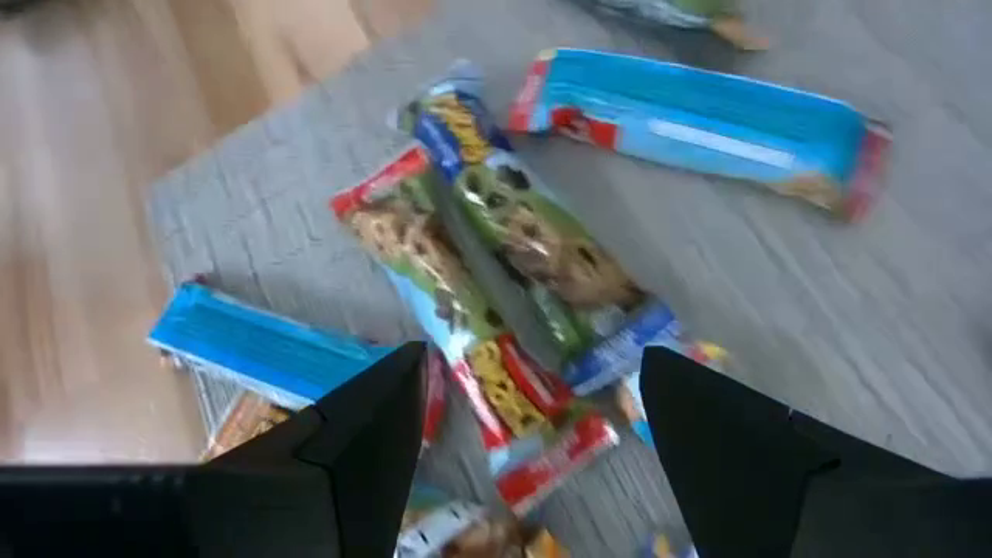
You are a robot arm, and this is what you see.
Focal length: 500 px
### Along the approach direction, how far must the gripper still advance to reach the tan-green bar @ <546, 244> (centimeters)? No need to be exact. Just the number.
8

